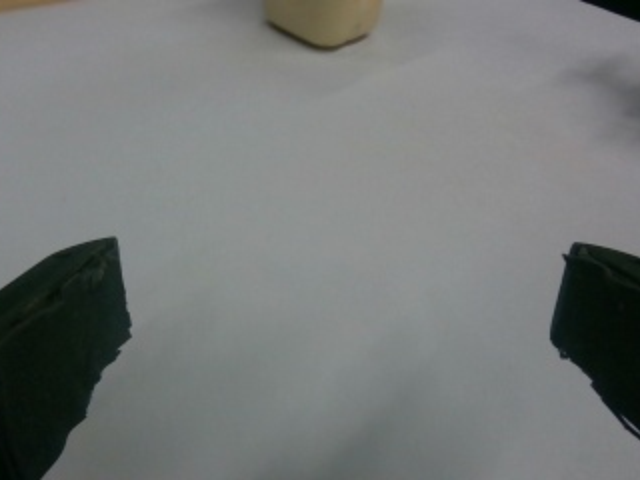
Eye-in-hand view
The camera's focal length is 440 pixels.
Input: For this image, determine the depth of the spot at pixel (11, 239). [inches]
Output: The spot at pixel (11, 239) sits about 7 inches away.
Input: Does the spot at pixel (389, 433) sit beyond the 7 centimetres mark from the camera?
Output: yes
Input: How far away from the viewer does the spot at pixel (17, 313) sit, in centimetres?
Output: 6 centimetres.
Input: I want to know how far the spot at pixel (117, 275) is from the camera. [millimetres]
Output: It's 84 millimetres away.
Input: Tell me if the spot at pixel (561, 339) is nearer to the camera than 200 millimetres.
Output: yes
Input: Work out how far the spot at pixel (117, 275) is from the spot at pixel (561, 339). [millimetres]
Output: Estimated: 89 millimetres.
